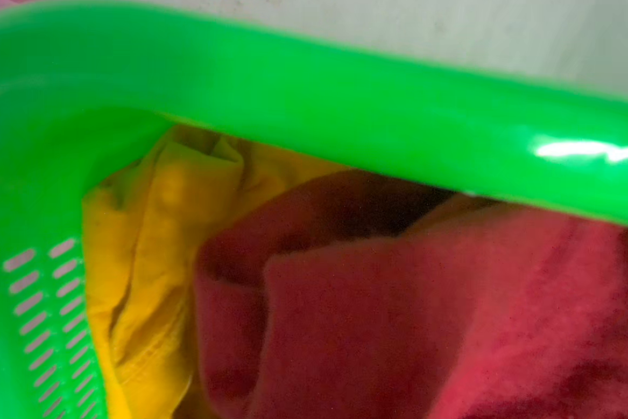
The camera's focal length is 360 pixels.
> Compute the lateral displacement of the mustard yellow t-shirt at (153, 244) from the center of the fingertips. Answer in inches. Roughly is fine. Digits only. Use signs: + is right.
-2
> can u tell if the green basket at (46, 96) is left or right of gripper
left
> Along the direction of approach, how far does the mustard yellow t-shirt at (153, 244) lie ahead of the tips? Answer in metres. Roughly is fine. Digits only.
0.04
